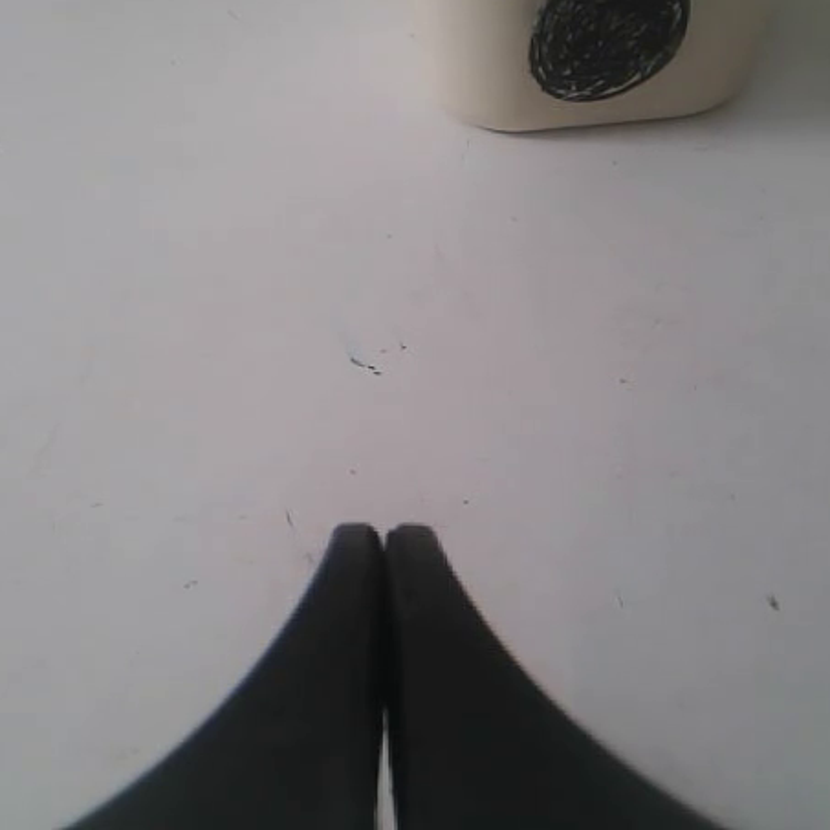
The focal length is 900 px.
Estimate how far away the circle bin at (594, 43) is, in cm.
39.2
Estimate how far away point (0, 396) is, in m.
0.318
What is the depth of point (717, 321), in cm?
32.7
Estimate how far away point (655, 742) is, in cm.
22.0
